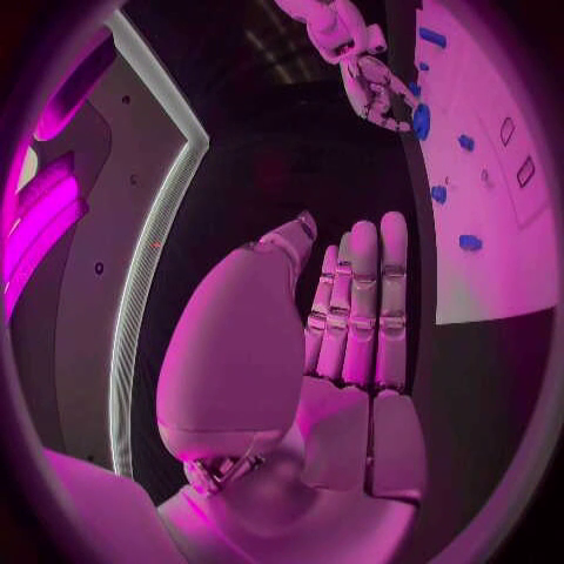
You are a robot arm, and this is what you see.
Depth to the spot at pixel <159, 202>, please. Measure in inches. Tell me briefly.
44.1 in, roughly.
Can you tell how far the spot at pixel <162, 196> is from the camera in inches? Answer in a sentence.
It's roughly 45.0 in from the lens.
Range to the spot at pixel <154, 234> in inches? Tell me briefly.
Roughly 43.3 in from the viewpoint.
